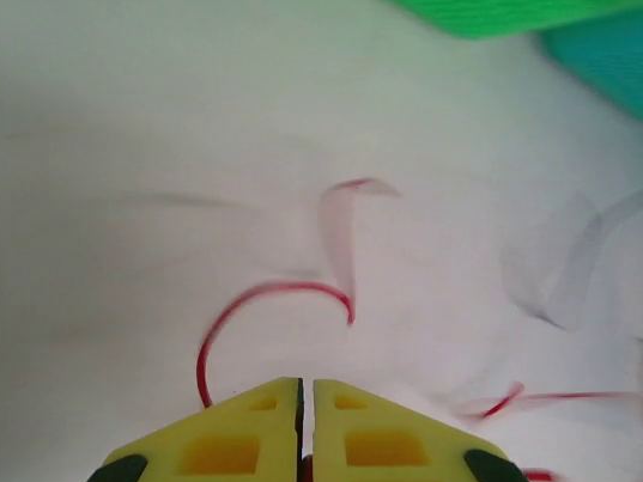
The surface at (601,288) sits 0.325 m from the camera.
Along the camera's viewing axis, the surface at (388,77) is 0.194 m out.
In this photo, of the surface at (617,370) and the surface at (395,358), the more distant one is the surface at (617,370).
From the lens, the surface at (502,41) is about 0.259 m away.
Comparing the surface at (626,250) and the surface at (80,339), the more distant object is the surface at (626,250).
